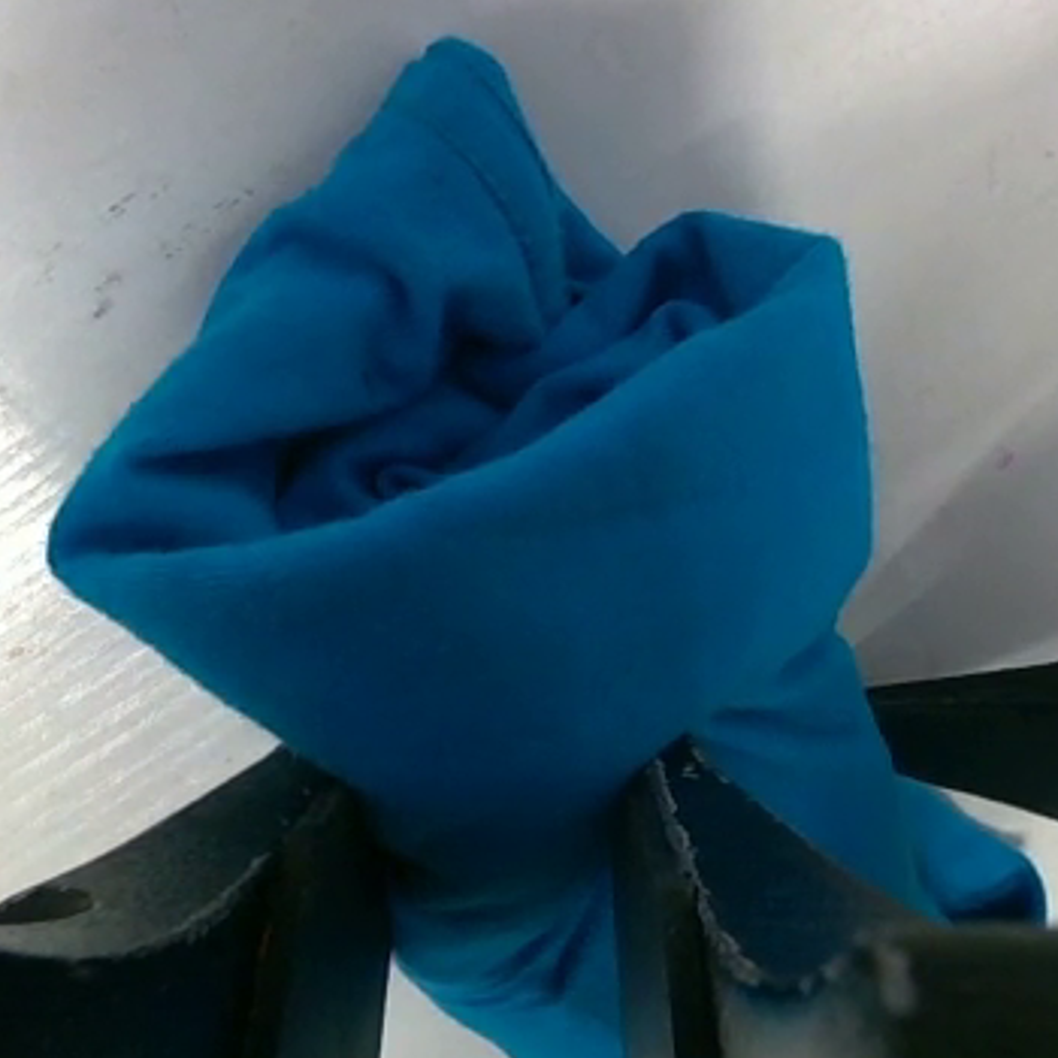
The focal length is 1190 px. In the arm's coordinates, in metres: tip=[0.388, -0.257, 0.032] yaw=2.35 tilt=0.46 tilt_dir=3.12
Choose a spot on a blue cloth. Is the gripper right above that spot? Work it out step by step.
Blue cloth: at (488, 500)
Where the gripper would land: (513, 695)
Gap right in the picture ≈ -0.009 m
Gap up in the picture ≈ 0.042 m
Picture right, in the arm's axes = (cos(yaw), sin(yaw)) = (cos(2.35), sin(2.35)) = (-0.703, 0.711)
Picture up, in the arm's axes = (-sin(yaw), cos(yaw)) = (-0.711, -0.703)
Move = gap right × picture right + gap up × picture up = -0.009 × (-0.703, 0.711) + 0.042 × (-0.711, -0.703) = (-0.024, -0.036) m
New position = tip + move = (0.388, -0.257) + (-0.024, -0.036) = (0.364, -0.293) m
Distance to move = √((-0.024)² + (-0.036)²) = 0.043 m
Lined up (within 0.02 m)? 0.043 ≥ 0.02, so no
